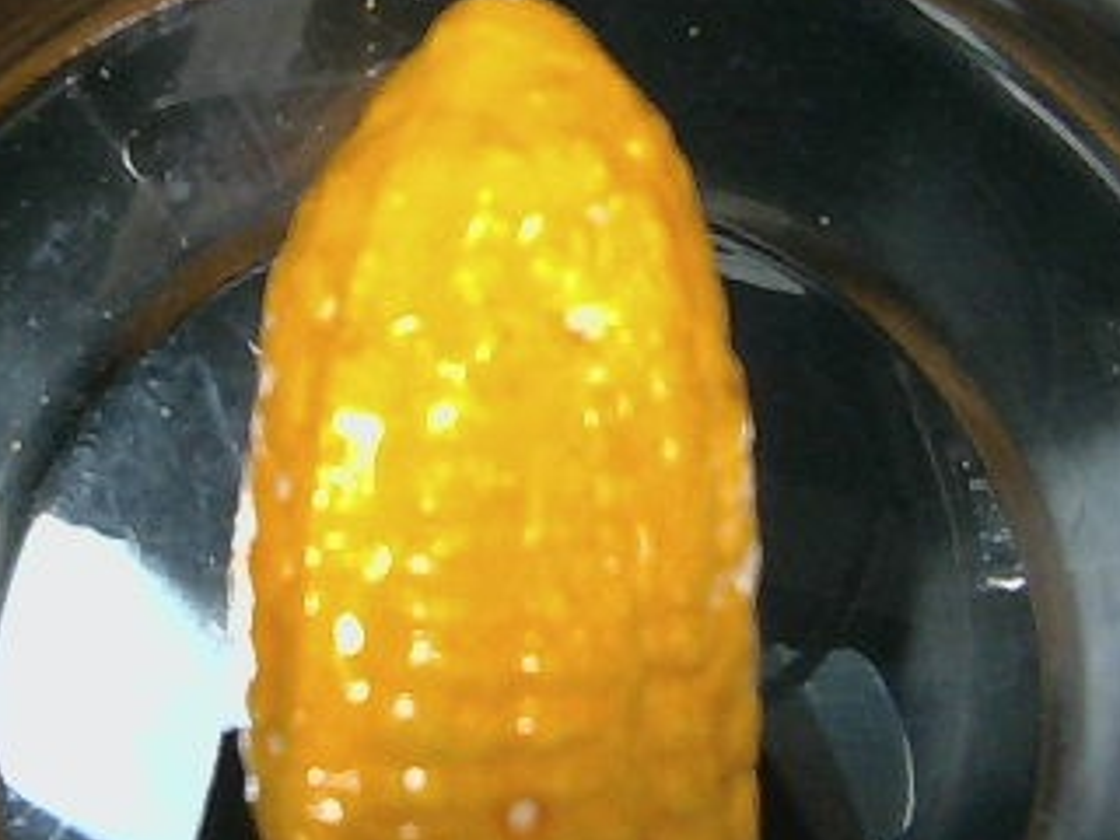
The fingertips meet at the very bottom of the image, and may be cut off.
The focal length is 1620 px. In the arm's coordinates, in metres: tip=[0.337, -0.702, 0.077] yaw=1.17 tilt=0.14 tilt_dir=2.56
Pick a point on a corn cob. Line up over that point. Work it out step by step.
Corn cob: at (502, 551)
Going straight down, the gripper lands at: (487, 835)
Gap right in the image: about -0.001 m
Gap up in the image: about 0.033 m
Image right, in the arm's axes = (cos(yaw), sin(yaw)) = (cos(1.17), sin(1.17)) = (0.390, 0.921)
Image up, in the arm's axes = (-sin(yaw), cos(yaw)) = (-0.921, 0.390)
Move = gap right * image right + gap up * image up = -0.001 * (0.390, 0.921) + 0.033 * (-0.921, 0.390) = (-0.031, 0.012) m
Target = tip + move = (0.337, -0.702) + (-0.031, 0.012) = (0.306, -0.690) m
Distance to move = sqrt((-0.031)^2 + 0.012^2) = 0.033 m
Lined up before the move (within 0.02 m)? 0.033 >= 0.02, so no
